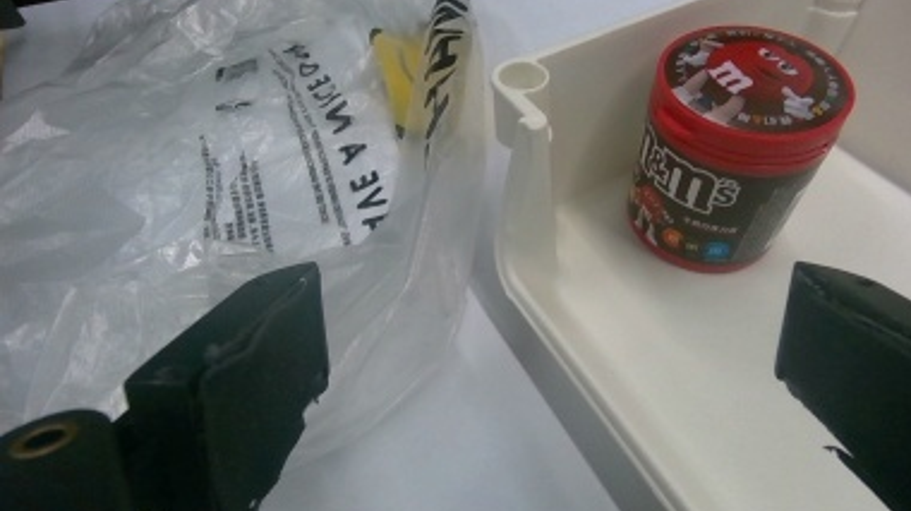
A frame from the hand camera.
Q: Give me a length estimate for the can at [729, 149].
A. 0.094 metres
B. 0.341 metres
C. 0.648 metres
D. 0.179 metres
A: A.
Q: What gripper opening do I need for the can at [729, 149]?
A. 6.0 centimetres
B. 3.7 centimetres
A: A.
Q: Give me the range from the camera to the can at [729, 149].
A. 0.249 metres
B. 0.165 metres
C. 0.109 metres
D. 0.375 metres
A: B.
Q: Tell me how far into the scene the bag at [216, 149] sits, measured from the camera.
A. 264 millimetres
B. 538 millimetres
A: A.
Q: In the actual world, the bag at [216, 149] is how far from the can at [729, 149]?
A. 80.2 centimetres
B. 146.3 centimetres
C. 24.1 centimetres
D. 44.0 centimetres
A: C.
